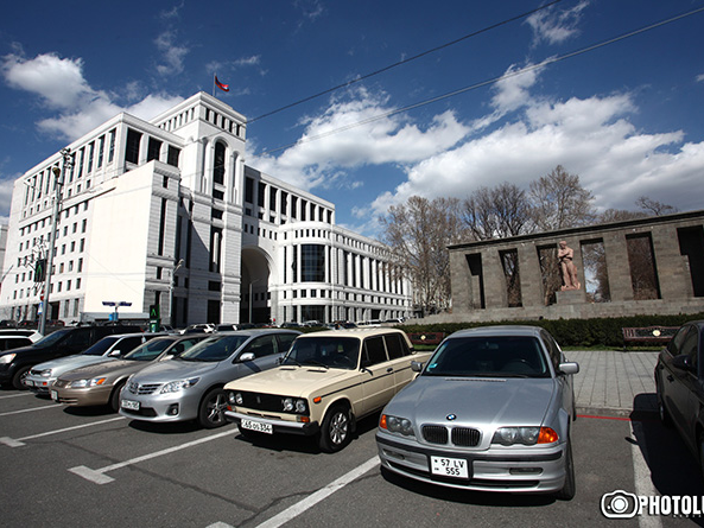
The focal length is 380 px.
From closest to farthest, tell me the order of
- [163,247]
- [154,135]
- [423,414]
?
1. [423,414]
2. [163,247]
3. [154,135]

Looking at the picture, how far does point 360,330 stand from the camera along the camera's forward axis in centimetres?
671

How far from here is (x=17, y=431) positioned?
6.83m

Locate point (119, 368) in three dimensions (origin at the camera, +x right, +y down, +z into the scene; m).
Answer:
(-4.99, 2.24, 8.26)

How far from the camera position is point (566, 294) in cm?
2227

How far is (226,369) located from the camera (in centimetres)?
695

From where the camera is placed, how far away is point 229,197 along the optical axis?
205 ft

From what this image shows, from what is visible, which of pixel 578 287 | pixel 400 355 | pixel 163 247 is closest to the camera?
pixel 400 355

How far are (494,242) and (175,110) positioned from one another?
196 ft

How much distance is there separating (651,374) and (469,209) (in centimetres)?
3140

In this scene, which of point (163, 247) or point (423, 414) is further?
point (163, 247)

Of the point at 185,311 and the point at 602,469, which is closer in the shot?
the point at 602,469

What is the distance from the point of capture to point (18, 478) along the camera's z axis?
4622 mm

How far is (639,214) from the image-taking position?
141ft

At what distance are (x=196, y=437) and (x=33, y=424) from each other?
3736 millimetres

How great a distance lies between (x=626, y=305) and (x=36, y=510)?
24.4m

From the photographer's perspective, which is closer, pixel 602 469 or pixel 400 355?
pixel 602 469

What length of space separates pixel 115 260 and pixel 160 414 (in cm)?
5132

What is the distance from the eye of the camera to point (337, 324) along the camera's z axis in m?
43.5

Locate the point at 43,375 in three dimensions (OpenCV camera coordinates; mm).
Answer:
(-7148, 2587, 8941)

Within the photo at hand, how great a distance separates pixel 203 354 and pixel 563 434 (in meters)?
6.44

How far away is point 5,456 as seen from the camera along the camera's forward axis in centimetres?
548

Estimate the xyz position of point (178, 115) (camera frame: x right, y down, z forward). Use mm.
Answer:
(-28777, -24620, 63901)
